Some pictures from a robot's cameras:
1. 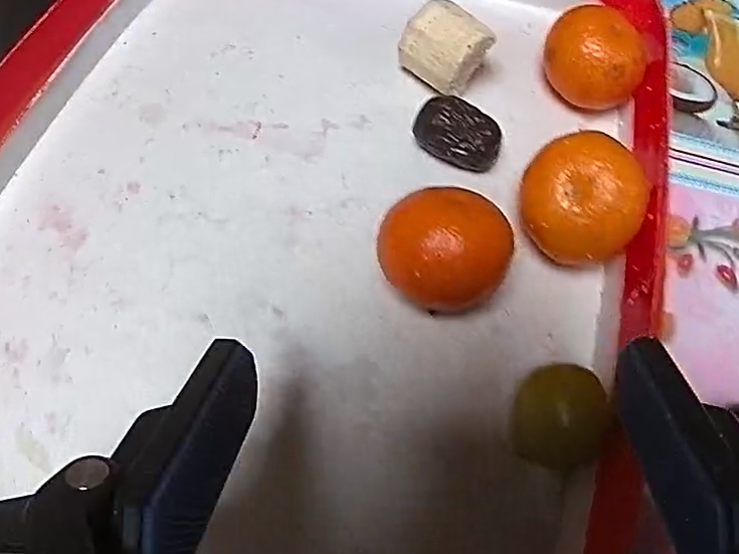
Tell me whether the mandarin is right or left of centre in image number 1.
Right

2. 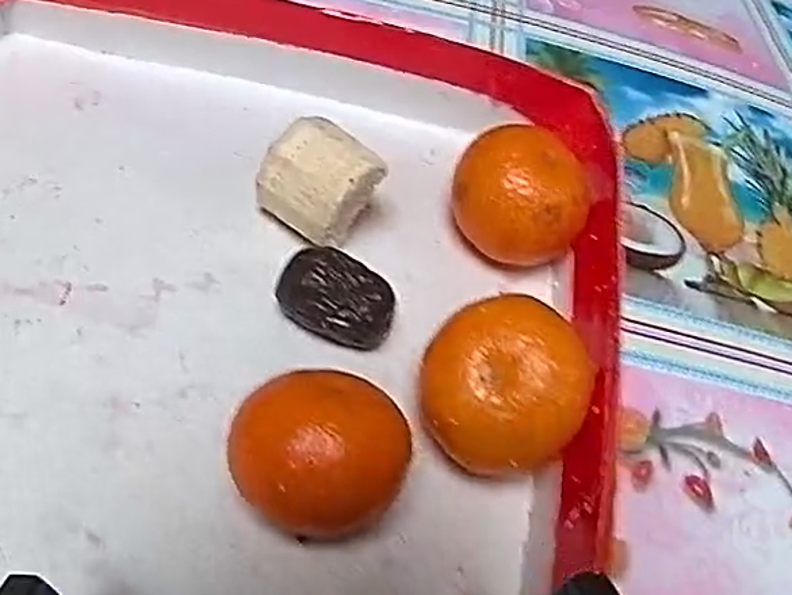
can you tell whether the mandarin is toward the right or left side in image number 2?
Right

